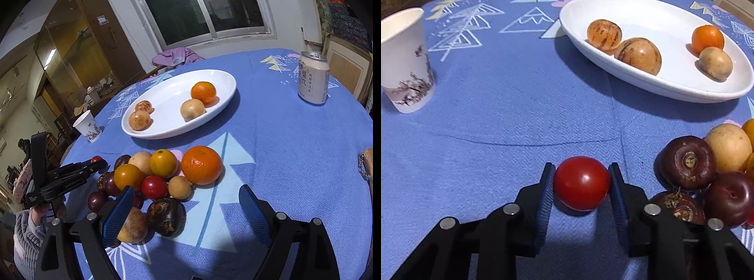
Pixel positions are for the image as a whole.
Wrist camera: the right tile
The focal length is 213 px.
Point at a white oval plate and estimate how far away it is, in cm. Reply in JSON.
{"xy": [657, 86], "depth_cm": 15.8}
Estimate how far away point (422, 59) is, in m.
0.144
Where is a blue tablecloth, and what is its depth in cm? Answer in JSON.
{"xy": [501, 131], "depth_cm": 15.5}
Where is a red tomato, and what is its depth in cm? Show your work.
Pixel: (581, 182)
Endpoints: (555, 175), (607, 192)
Apparent size = sqrt((607 - 555)^2 + (192 - 175)^2) = 55 px
Physical size: about 2.9 cm
Distance = focal length * physical size / apparent size = 213 * 2.9 / 55 = 11.2 cm
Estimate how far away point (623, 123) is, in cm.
17.0
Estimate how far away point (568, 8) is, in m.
0.244
